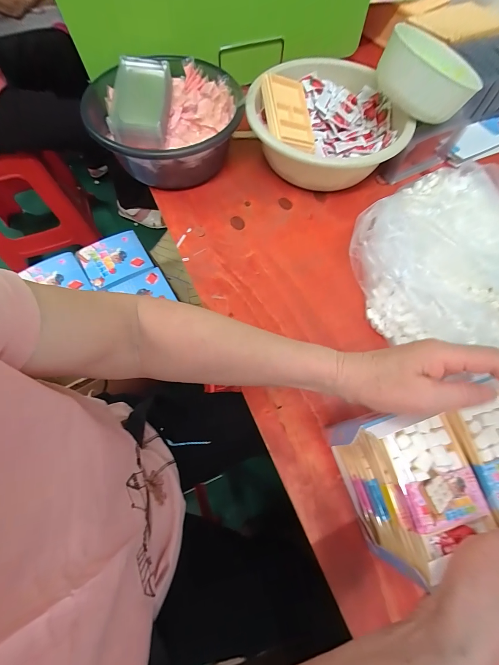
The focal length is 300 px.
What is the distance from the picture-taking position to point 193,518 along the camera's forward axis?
0.549 meters

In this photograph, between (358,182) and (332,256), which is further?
(358,182)

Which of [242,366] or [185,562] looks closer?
[242,366]

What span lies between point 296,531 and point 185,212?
1.987 ft

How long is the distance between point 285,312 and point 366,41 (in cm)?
84.0

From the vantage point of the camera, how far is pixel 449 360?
9.10 inches

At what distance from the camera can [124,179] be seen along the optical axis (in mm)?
1353

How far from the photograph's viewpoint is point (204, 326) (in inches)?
11.45

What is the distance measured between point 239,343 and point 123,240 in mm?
687

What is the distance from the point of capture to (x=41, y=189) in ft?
3.199

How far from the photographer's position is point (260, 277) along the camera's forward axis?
491 millimetres

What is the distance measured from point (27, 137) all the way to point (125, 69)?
1.888 feet

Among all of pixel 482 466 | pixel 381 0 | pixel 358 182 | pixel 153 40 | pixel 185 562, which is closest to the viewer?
pixel 482 466

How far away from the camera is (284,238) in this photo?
1.700 feet

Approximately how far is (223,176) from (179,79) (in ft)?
0.618

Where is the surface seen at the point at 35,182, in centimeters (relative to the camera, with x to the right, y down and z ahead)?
(-67.8, -47.5, 94.5)

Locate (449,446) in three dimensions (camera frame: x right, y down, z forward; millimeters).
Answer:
(185, 105, 276)

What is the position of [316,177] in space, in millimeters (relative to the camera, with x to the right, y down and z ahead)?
(117, -270, 519)

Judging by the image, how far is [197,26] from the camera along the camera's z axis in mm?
428

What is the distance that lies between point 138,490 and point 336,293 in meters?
0.381

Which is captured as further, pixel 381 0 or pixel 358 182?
pixel 381 0

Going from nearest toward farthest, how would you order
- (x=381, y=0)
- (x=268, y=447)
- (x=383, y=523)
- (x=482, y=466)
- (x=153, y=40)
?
1. (x=482, y=466)
2. (x=383, y=523)
3. (x=268, y=447)
4. (x=153, y=40)
5. (x=381, y=0)

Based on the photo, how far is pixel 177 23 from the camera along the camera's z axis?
40.2 cm
